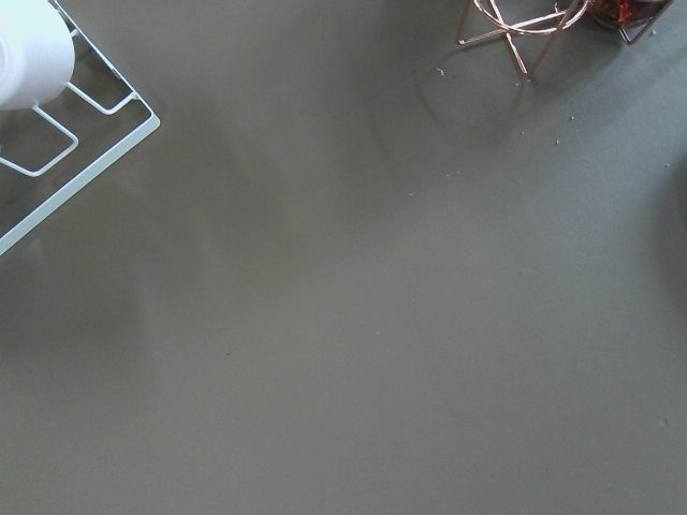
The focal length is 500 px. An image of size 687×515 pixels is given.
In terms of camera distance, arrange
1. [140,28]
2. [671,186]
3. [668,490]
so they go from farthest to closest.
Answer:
1. [140,28]
2. [671,186]
3. [668,490]

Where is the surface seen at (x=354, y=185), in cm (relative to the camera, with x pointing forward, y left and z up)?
(37.9, -0.8, 5.7)

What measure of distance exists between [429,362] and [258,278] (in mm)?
137

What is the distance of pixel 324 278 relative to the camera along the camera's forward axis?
365 millimetres

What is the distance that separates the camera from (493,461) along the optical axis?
0.339 m

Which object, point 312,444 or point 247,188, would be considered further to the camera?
point 247,188

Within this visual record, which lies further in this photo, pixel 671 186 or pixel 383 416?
pixel 671 186

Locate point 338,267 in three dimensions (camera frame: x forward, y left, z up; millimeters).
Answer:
(367, 4, -5)

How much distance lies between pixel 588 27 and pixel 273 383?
0.375m

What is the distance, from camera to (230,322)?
360 millimetres

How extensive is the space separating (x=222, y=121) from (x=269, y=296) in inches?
5.67

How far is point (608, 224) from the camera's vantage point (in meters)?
0.370

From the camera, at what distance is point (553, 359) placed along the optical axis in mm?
351

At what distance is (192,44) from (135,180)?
12.2 cm

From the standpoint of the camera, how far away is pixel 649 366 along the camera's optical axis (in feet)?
1.147

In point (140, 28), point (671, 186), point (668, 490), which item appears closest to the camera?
point (668, 490)

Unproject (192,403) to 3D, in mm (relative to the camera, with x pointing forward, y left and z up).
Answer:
(349, 106, -100)

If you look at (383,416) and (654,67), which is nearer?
(383,416)

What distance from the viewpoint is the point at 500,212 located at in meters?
0.373

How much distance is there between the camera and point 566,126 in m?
0.386

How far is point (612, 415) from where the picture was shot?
0.343 m

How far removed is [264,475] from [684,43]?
463 millimetres
